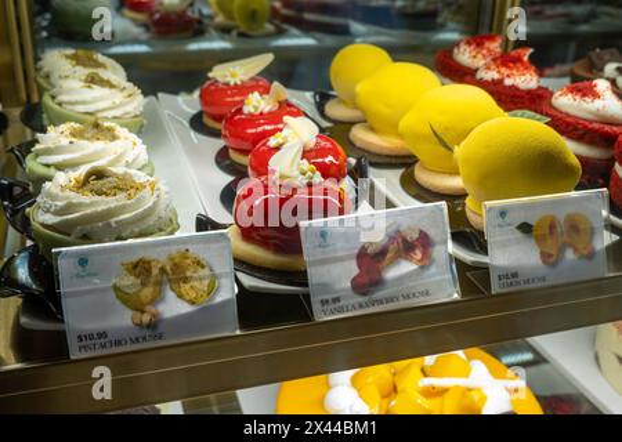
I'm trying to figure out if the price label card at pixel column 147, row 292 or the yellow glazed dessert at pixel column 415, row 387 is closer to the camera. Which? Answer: the price label card
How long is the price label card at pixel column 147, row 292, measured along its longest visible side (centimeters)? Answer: 8.4 centimeters
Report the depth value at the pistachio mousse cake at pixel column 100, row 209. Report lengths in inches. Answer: 23.3 inches
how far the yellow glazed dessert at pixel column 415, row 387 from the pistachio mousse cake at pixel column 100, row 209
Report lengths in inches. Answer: 14.3 inches
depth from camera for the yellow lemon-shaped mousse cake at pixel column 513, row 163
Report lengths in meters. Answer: 0.656 meters
